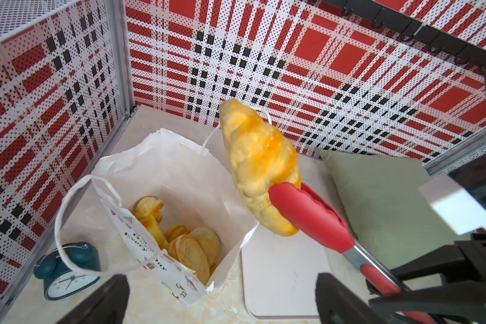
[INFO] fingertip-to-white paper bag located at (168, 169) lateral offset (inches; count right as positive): -3.9
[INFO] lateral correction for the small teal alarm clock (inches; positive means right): -10.8
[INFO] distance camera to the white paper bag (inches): 14.9
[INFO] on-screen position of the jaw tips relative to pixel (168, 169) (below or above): below
